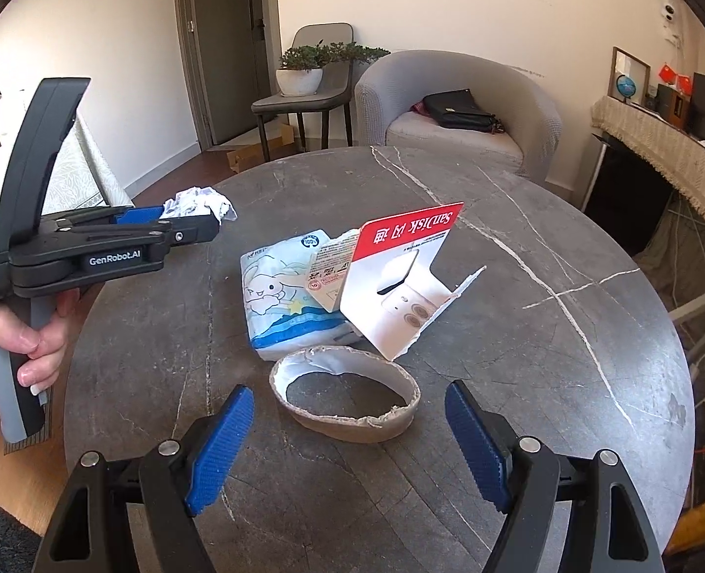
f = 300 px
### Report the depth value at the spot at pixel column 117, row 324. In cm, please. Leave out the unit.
16.2

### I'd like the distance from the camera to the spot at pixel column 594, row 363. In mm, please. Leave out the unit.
133

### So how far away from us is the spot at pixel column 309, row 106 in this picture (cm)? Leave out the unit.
111.1

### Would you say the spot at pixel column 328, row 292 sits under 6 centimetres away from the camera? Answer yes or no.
no

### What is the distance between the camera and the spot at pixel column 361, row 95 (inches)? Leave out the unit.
33.4

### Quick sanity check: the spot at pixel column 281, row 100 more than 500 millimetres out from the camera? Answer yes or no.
yes

